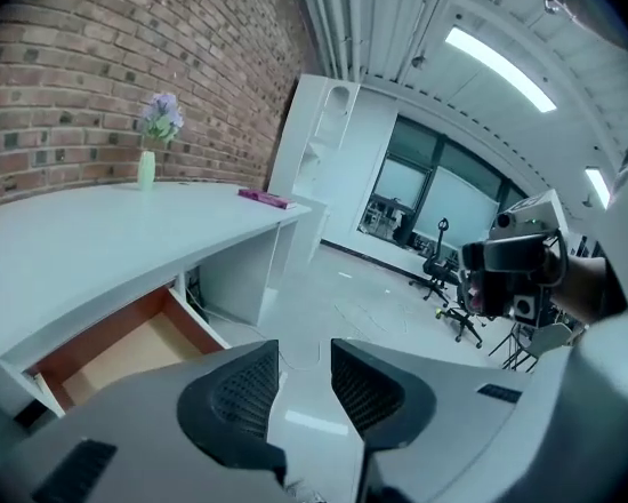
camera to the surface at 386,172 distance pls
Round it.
Somewhere near 10 feet.

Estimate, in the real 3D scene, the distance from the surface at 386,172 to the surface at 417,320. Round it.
About 8 feet, straight-line.

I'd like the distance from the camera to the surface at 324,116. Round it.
Looks like 5 feet.

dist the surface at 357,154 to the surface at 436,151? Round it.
Roughly 5 feet.

